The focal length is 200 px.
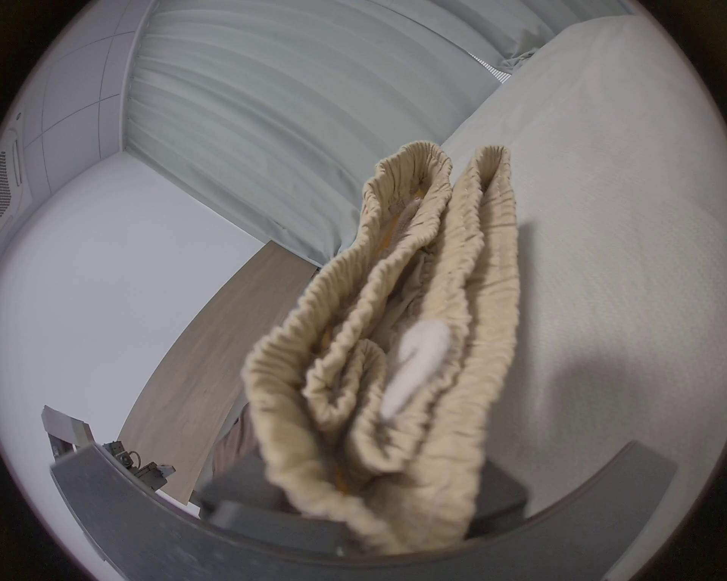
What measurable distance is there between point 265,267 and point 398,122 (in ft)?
3.50

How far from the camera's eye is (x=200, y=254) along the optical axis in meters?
1.00

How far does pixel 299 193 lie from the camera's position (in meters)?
1.02

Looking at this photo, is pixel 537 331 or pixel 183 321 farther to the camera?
pixel 183 321

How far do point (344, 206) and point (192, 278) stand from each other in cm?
96.4

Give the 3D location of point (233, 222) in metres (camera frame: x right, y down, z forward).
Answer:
(-0.916, -0.491, 1.196)

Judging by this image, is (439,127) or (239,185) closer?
(439,127)

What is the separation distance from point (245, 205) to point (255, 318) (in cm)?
76.8

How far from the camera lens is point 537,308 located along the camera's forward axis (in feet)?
0.25

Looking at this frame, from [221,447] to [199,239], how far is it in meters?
1.24

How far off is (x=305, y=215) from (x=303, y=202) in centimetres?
7.7

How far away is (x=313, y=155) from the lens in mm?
872

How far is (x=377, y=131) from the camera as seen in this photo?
725 millimetres

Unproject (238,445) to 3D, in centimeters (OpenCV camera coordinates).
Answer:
(-27.5, 34.1, 31.9)

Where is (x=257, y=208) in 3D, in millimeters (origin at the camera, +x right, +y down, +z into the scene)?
(-687, -540, 1136)

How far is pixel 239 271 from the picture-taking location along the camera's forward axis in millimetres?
1043

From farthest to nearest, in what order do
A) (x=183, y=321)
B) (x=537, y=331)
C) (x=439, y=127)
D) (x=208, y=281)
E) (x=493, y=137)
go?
1. (x=208, y=281)
2. (x=183, y=321)
3. (x=439, y=127)
4. (x=493, y=137)
5. (x=537, y=331)

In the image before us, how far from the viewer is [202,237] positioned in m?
1.05

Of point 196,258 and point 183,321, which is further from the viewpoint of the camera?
point 196,258

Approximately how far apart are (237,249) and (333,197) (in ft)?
2.40

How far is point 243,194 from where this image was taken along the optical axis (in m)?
1.07

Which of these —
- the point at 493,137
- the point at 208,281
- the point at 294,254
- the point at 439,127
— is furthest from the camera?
the point at 294,254

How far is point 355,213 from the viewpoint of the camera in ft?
3.32
